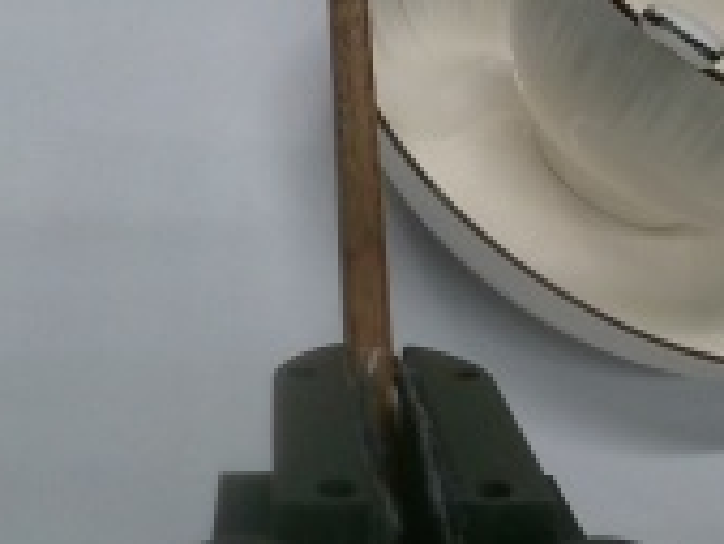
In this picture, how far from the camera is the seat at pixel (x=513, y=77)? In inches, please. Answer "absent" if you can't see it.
absent
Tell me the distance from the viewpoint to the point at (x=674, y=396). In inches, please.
Depth: 10.1 inches.
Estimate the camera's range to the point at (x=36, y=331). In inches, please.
7.6 inches, roughly.
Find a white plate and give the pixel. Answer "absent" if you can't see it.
(x=666, y=293)
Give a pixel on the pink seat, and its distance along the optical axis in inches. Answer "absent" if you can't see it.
absent
